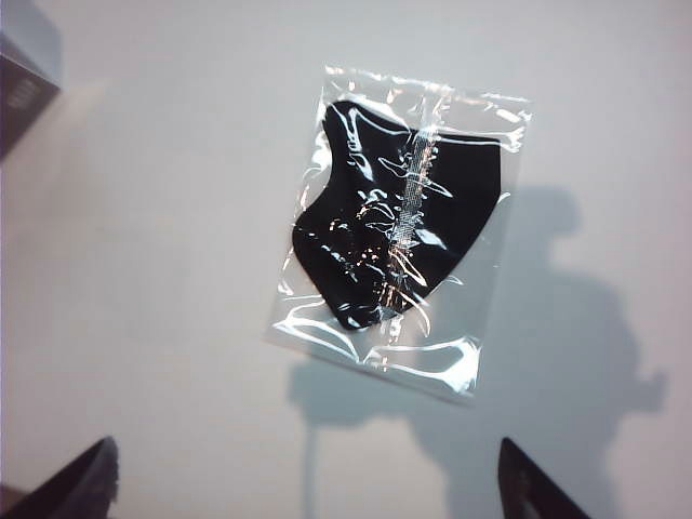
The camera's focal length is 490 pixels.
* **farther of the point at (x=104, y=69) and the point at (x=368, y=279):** The point at (x=104, y=69)
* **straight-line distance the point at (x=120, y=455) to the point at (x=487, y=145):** 24 cm
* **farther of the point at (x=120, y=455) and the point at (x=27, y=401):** The point at (x=27, y=401)
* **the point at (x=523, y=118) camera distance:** 27 cm
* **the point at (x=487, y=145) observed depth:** 27 cm
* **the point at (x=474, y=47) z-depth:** 28 cm
